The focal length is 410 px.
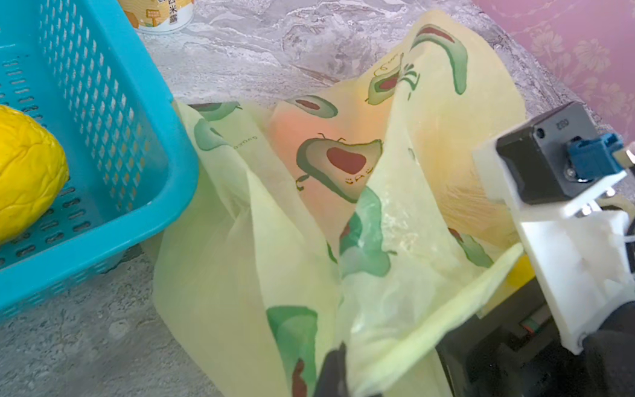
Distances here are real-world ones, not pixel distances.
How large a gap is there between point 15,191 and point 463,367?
0.798ft

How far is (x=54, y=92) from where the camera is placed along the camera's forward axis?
1.037 ft

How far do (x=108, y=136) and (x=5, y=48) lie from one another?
14.4cm

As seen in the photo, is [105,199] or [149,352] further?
[105,199]

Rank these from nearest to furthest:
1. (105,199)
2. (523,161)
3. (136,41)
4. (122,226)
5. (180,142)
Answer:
1. (523,161)
2. (122,226)
3. (180,142)
4. (136,41)
5. (105,199)

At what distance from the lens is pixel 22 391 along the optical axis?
243mm

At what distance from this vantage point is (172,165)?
20.5cm

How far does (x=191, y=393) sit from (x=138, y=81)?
0.17 m

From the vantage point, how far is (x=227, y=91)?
367 millimetres

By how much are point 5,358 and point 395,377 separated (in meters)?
0.24

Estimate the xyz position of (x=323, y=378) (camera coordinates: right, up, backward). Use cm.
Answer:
(0.2, -3.3, -8.9)

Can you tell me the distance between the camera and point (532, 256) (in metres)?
0.17

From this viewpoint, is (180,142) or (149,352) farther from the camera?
(149,352)

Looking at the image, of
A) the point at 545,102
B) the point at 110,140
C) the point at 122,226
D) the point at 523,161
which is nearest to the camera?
the point at 523,161

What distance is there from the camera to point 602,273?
0.580ft

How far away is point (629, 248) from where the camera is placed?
182 mm

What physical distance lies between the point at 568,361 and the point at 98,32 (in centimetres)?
28.8

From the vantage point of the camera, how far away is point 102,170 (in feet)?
0.94

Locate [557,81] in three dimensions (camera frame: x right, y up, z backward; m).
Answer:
(0.333, 0.152, -0.522)

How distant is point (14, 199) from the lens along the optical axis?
237 millimetres

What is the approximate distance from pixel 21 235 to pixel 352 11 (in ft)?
1.24

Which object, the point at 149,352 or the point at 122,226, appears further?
the point at 149,352

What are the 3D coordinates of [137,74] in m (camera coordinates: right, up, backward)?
(-0.097, 0.064, -0.223)
